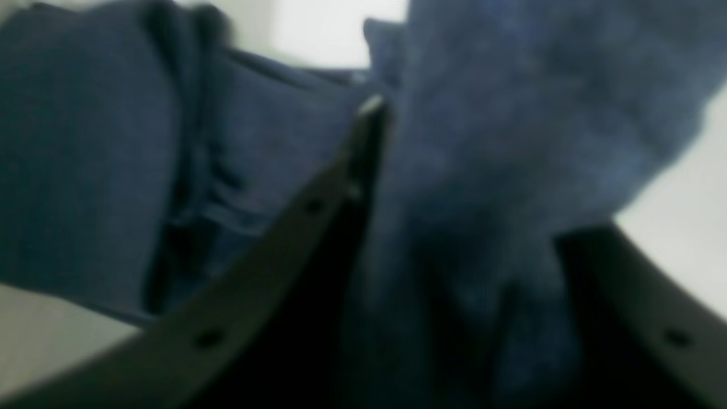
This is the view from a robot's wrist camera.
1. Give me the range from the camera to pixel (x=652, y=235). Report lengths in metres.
Close to 0.189 m.
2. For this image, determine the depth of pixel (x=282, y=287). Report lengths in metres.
0.072 m or so.
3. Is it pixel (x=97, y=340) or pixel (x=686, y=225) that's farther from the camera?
Pixel (x=97, y=340) is further away.
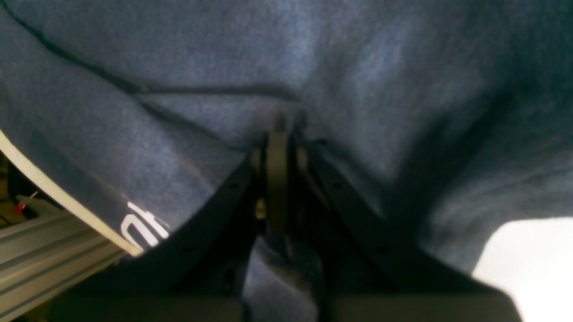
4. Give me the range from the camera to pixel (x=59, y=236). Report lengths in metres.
Close to 0.246 m.
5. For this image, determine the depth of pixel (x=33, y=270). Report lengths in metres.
0.220 m or so.
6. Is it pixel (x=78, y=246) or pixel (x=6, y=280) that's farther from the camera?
Pixel (x=78, y=246) is further away.
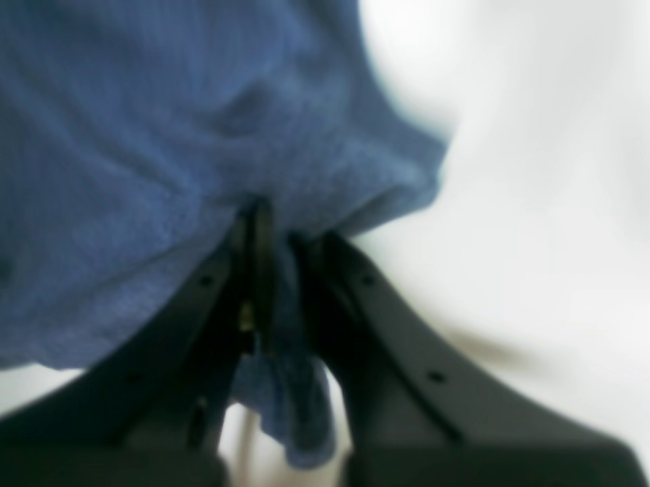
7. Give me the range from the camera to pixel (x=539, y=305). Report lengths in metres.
Close to 0.137 m.
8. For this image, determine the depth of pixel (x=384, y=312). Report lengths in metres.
0.074 m or so.
